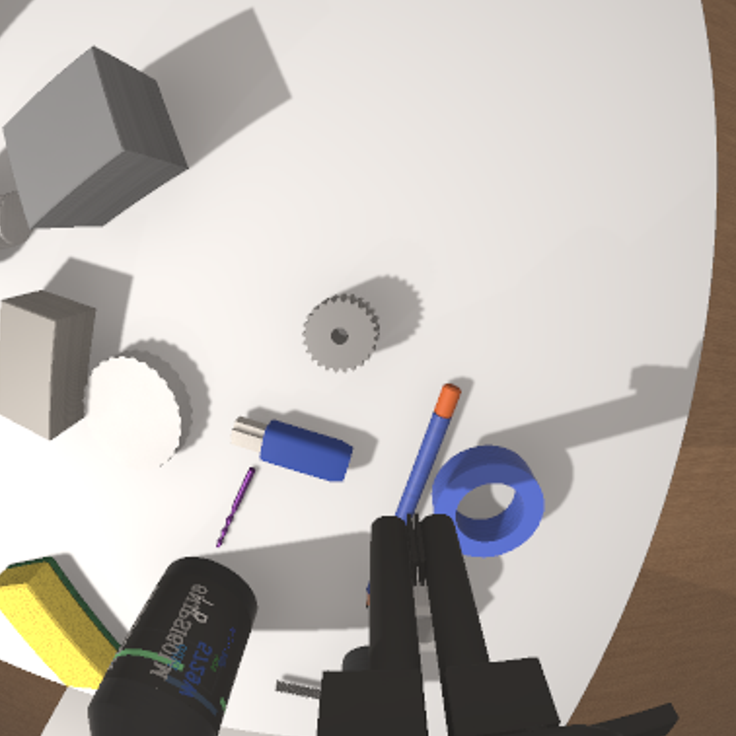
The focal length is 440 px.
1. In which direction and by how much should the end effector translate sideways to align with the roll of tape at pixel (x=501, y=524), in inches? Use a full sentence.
The off-center distance of the roll of tape at pixel (x=501, y=524) from the gripper centerline is 1.8 in right.
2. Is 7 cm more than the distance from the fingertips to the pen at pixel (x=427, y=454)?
yes
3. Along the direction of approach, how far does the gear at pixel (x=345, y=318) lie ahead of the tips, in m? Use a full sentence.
Along where the gripper points, the separation between its tips and the gear at pixel (x=345, y=318) is 0.025 m.
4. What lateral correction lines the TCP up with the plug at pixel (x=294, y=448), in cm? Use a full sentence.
For the fingers to line up with the plug at pixel (x=294, y=448), the hand should shift 4.9 cm left.
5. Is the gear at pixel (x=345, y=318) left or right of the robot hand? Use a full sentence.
With the gripper as reference, the gear at pixel (x=345, y=318) sits to the left.
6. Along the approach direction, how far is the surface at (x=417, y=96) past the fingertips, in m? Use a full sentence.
Depth-wise, along the approach, the surface at (x=417, y=96) lies in front of the fingers by 0.042 m.
